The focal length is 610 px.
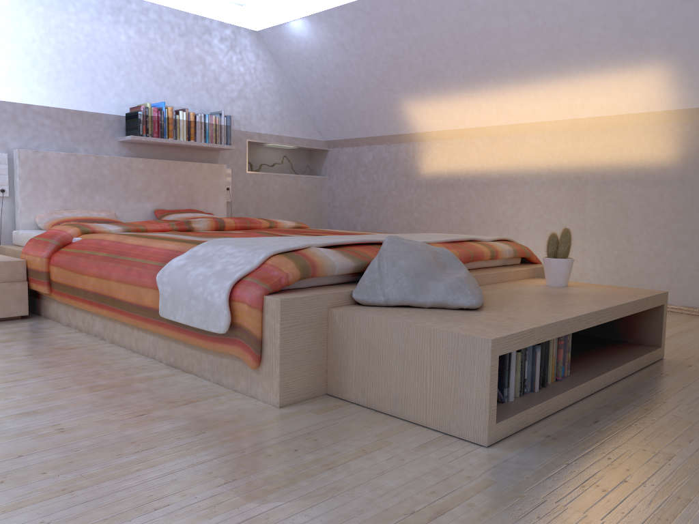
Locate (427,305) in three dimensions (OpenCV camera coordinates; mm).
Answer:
(272, 151, 2110)

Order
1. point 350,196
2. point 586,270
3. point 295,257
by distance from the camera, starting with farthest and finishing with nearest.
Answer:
point 350,196, point 586,270, point 295,257

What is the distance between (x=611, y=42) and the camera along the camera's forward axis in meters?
3.75

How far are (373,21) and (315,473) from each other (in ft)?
12.9

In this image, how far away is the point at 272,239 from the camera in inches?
96.0

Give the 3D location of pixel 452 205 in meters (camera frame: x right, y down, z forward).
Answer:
(0.88, -0.49, 5.16)

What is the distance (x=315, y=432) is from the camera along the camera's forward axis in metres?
1.76

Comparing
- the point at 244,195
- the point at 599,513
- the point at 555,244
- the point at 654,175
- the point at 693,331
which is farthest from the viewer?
the point at 244,195

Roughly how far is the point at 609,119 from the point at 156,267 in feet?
10.6

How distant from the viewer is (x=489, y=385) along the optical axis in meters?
1.66

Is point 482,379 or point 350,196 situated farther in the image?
point 350,196

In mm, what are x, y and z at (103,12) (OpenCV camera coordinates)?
(-1807, -1832, 4446)

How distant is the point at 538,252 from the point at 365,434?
3251mm

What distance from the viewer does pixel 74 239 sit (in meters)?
3.30

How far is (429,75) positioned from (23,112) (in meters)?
2.94

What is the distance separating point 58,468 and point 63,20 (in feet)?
12.3

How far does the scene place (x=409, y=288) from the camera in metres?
2.13

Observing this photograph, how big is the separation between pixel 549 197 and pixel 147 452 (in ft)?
12.2

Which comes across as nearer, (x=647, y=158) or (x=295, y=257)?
(x=295, y=257)

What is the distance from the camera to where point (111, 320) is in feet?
9.20

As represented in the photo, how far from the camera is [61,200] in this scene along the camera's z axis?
13.9 ft

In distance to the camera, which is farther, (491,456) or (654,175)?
(654,175)

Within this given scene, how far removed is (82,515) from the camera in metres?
1.27
